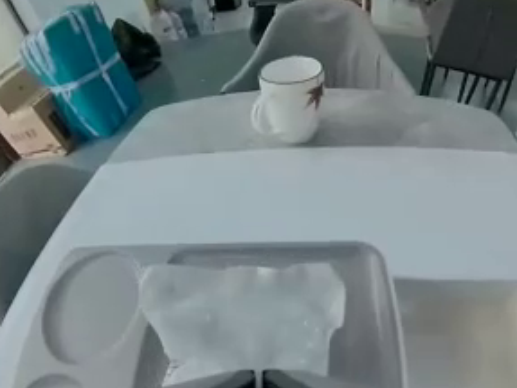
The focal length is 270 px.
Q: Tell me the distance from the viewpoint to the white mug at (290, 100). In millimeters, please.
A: about 274 mm
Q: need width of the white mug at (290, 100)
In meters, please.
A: about 0.068 m
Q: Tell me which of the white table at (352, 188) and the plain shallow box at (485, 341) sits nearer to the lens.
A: the plain shallow box
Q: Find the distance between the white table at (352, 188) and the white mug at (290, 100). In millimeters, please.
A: about 116 mm
